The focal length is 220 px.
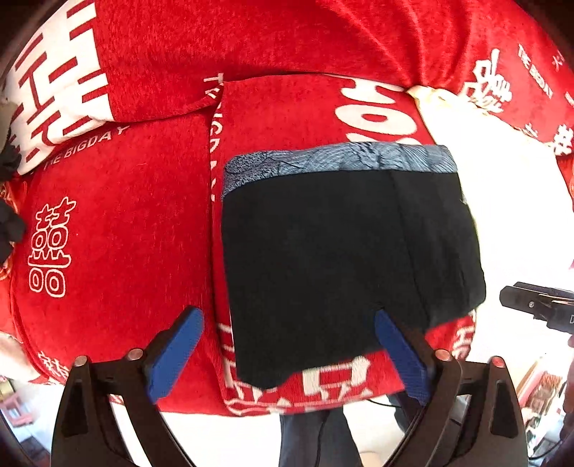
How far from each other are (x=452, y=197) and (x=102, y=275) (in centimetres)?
45.0

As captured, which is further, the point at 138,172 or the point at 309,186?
the point at 138,172

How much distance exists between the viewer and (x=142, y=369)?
0.062 meters

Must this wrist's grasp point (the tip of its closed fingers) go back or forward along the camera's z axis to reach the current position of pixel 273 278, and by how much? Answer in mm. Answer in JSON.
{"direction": "forward", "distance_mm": 43}

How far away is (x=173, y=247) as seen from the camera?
252 millimetres

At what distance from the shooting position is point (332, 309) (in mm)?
170

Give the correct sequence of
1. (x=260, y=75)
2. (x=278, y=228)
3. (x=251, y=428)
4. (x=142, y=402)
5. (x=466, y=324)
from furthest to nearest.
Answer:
1. (x=251, y=428)
2. (x=260, y=75)
3. (x=466, y=324)
4. (x=278, y=228)
5. (x=142, y=402)

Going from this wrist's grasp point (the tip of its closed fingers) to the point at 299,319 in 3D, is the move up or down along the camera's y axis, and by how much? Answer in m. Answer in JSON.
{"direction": "down", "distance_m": 0.025}

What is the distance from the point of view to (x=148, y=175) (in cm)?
26.6

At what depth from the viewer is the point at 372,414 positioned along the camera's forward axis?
0.687m

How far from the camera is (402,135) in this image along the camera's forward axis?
288 millimetres

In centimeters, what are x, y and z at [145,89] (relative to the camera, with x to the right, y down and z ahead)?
(-23.2, -25.2, 23.8)

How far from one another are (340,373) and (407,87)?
0.504 meters

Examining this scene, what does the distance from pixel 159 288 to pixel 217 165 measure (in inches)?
7.25

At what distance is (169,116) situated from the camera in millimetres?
288

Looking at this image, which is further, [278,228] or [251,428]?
[251,428]

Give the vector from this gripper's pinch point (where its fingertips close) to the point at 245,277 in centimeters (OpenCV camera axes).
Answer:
(-3.4, -0.8, 4.7)

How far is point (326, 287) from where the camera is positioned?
0.172 metres

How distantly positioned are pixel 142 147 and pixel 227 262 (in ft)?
0.867

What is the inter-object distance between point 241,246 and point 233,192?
51 mm

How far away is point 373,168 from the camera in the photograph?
191 mm

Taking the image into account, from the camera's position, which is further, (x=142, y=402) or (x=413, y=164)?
(x=413, y=164)

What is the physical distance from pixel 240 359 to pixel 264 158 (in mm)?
181

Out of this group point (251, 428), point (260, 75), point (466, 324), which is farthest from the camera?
point (251, 428)

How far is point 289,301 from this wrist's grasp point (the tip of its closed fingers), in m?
0.042

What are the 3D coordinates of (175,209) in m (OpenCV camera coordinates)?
(-0.148, -0.046, 0.264)

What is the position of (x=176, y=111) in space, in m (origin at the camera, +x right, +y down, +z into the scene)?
(-0.186, -0.221, 0.287)
